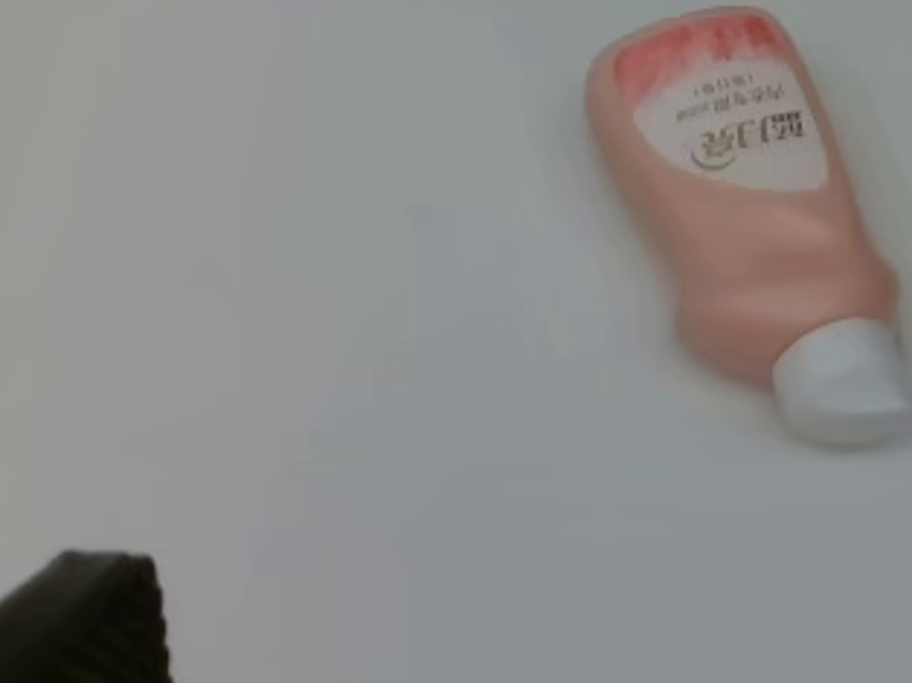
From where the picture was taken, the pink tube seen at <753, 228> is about 15.7in away.
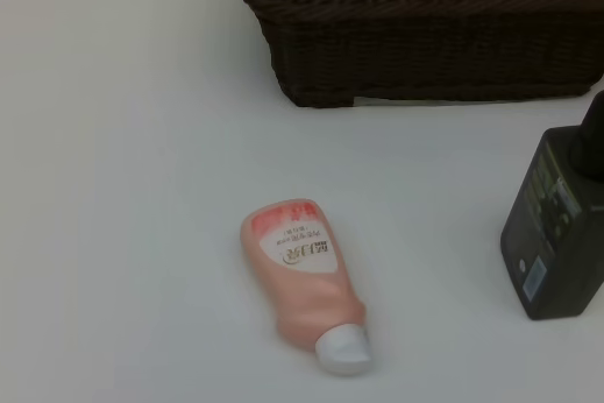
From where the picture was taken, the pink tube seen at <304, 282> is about 15.7in away.
